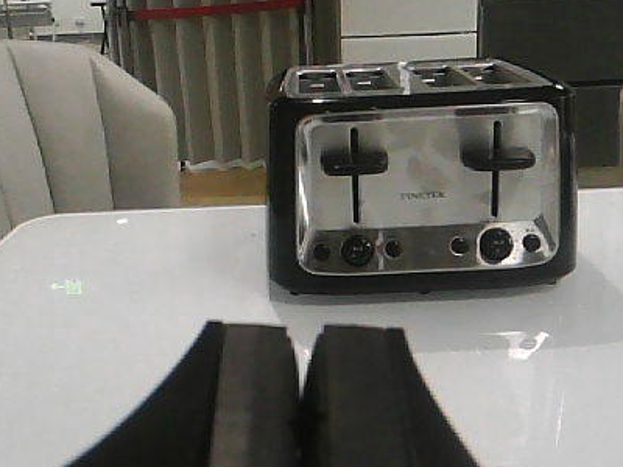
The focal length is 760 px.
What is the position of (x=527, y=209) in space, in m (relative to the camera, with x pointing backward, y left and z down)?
(-0.635, -0.179, -0.020)

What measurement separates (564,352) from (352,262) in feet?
0.592

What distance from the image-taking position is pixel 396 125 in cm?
61.3

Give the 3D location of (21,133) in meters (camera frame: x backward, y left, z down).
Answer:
(-1.652, 0.630, -0.218)

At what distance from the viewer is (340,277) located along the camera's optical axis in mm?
642

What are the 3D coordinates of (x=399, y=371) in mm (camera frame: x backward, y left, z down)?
(-101, -11, 18)

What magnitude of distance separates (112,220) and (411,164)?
1.426 ft

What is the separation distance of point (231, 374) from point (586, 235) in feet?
2.452

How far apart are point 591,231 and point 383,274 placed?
0.285m

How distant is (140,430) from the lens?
8.4 centimetres

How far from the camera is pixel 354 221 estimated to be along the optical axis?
0.641 m

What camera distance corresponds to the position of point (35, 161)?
5.521 ft

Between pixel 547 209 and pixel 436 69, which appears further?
pixel 436 69

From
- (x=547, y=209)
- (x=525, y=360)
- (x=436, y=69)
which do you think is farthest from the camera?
(x=436, y=69)

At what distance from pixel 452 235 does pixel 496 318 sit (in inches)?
3.02

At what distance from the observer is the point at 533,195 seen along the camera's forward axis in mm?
631

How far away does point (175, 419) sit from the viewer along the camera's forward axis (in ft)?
0.285

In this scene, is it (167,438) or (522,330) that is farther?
(522,330)

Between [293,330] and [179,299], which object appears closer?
[293,330]

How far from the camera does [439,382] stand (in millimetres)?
522

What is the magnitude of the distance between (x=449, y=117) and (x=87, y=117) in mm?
1333

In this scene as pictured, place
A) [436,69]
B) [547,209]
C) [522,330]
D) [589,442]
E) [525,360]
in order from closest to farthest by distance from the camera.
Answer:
[589,442] < [525,360] < [522,330] < [547,209] < [436,69]

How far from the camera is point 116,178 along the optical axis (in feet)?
6.045
